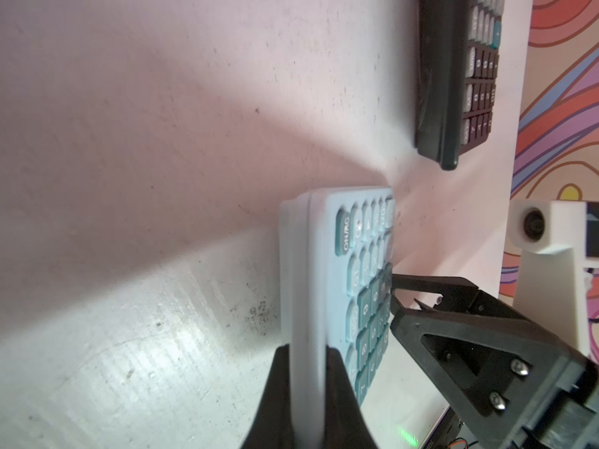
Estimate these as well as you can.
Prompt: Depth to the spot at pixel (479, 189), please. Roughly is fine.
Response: approx. 28 centimetres

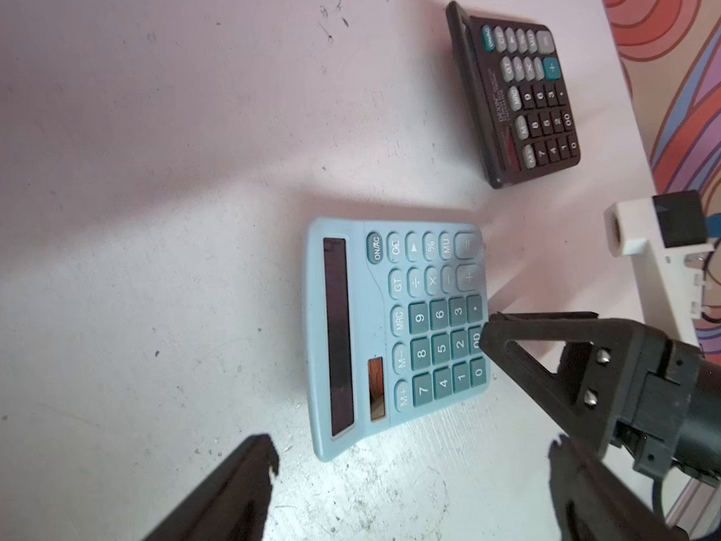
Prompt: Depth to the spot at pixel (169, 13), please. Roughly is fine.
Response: approx. 20 centimetres

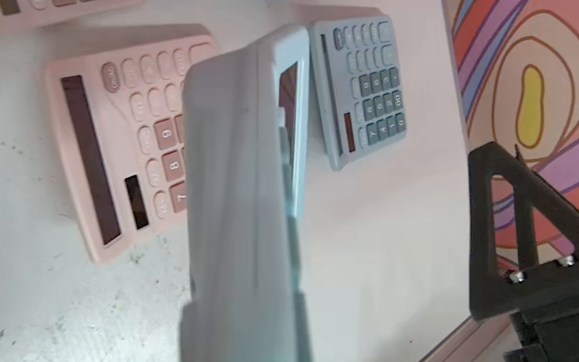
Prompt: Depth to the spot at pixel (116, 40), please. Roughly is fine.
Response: approx. 32 centimetres

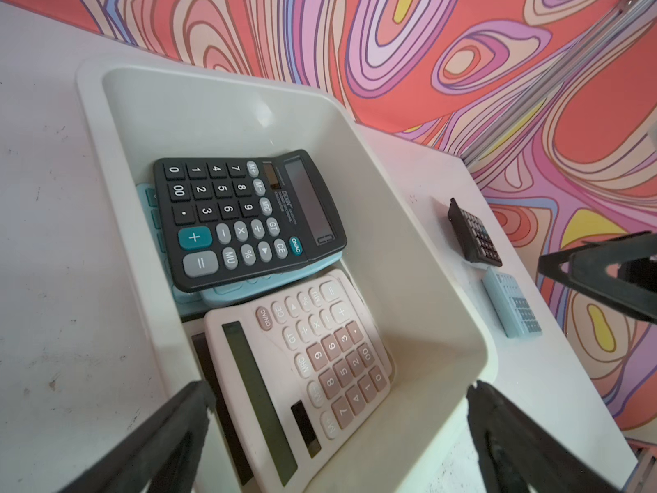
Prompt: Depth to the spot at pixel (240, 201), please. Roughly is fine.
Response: approx. 25 centimetres

